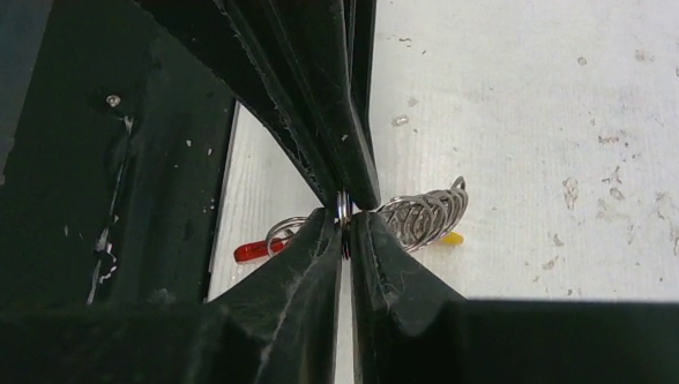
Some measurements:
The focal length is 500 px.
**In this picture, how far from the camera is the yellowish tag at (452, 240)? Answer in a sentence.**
Its depth is about 31.7 cm.

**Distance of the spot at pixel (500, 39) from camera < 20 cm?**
no

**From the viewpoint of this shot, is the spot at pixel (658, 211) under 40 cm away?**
yes

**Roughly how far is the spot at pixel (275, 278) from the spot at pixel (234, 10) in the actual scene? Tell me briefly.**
roughly 5.7 cm

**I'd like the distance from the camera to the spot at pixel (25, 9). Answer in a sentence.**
I'd estimate 34.3 cm.

